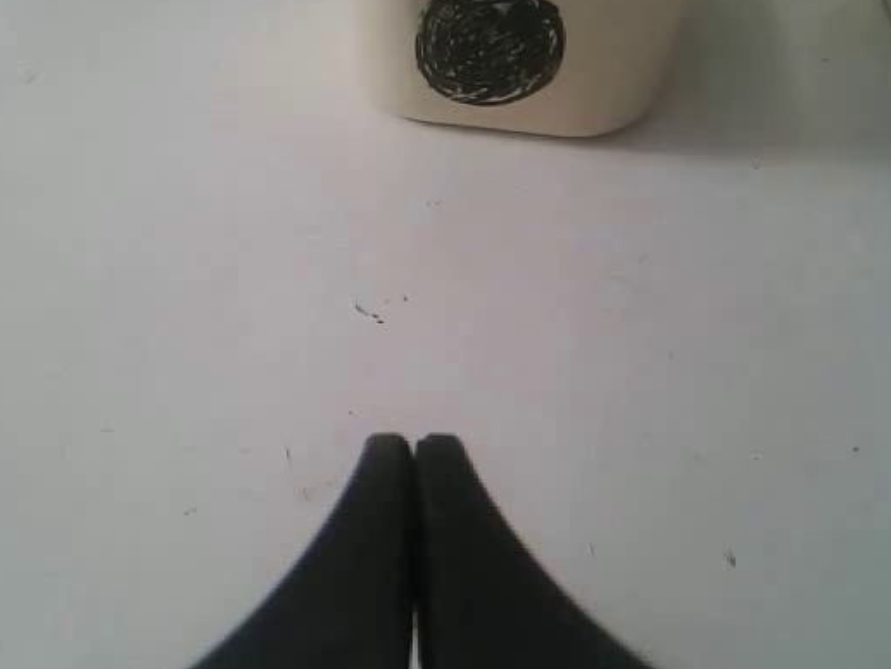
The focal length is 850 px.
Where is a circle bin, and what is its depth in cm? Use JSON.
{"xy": [498, 23], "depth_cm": 37.3}
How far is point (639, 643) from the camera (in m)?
0.237
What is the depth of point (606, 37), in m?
0.373
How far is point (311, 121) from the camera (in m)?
0.437
